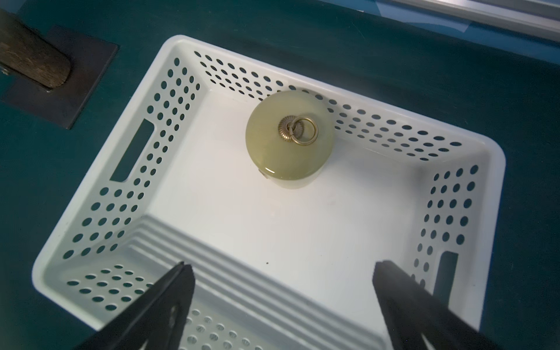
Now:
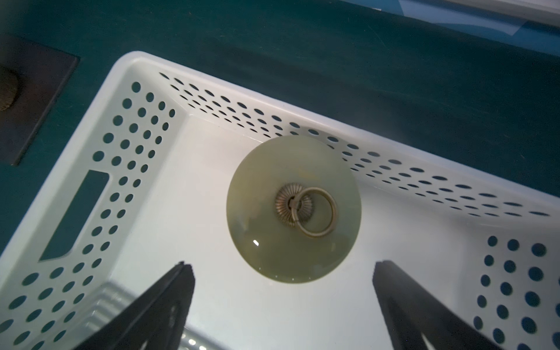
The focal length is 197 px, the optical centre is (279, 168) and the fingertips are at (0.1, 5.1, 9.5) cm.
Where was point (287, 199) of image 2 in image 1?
[286, 124]
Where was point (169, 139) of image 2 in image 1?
[194, 108]
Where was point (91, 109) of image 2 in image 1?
[147, 74]
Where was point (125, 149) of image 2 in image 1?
[166, 108]
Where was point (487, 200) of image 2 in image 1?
[438, 143]
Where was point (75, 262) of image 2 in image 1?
[129, 189]
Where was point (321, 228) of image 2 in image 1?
[307, 139]
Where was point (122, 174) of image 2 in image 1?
[162, 128]
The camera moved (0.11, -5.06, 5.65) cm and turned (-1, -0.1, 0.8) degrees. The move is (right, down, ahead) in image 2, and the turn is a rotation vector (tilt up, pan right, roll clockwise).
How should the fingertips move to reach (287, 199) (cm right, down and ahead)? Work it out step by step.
Match in image 1: (286, 124)
Lens distortion: small, but non-square pixels can throw off triangulation
Depth by eye ≈ 10.4 cm
Right of the camera = (x − centre x) × depth ÷ focal length = (287 − 279) × 10.4 ÷ 197 = 0.4 cm
Down from the camera = (y − centre y) × depth ÷ focal length = (199 − 168) × 10.4 ÷ 197 = 1.6 cm
Offset = (right, down, depth) − fingertips = (0.4, 1.6, 10.4) − (0.1, 5.1, 9.5) = (0.3, -3.5, 0.9) cm
Between the fingers? no
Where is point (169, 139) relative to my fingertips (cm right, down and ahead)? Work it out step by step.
Match in image 1: (194, 108)
Lens distortion: small, but non-square pixels can throw off triangulation
Depth by eye ≈ 20.6 cm
Right of the camera ≈ -11.5 cm
Down from the camera ≈ -2.7 cm
Offset = (right, down, depth) − fingertips = (-11.5, -2.7, 20.6) − (0.1, 5.1, 9.5) = (-11.6, -7.8, 11.1) cm
Between the fingers? no
